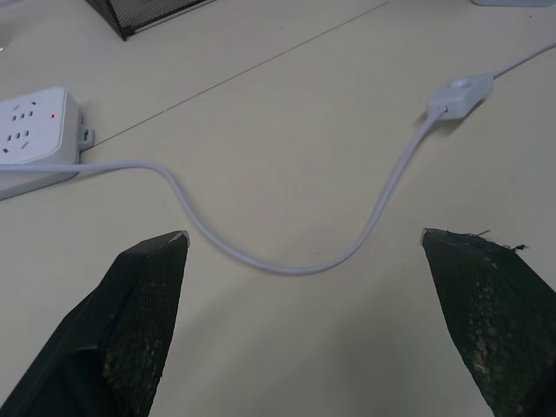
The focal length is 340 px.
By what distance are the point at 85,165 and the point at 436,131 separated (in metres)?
0.26

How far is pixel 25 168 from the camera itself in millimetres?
235

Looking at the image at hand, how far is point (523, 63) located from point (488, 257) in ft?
0.90

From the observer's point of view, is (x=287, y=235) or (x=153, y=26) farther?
(x=153, y=26)

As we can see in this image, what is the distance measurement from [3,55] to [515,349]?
55.7cm

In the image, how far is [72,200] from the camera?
247mm

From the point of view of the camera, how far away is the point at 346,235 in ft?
0.65

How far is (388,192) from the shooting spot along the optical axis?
0.688 feet

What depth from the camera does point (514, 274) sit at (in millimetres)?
68

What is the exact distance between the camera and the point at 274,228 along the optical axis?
0.21m

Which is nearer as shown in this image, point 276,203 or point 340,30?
point 276,203

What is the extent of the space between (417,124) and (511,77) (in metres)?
0.09

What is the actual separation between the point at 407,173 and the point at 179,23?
336mm

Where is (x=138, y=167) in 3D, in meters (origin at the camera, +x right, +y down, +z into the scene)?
(-0.106, -0.032, 0.259)

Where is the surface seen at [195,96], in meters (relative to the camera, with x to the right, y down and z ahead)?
(-0.075, -0.102, 0.307)

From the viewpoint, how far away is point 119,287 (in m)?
0.07

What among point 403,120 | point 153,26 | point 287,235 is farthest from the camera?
point 153,26

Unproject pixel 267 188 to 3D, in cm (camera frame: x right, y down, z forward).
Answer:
(-0.7, -1.4, 22.8)

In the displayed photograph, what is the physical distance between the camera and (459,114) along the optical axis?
21.6cm

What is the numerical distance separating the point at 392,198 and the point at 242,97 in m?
0.16

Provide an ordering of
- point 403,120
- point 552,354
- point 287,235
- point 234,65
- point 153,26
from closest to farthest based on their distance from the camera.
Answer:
point 552,354 → point 287,235 → point 403,120 → point 234,65 → point 153,26

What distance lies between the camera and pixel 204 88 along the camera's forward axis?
0.31m
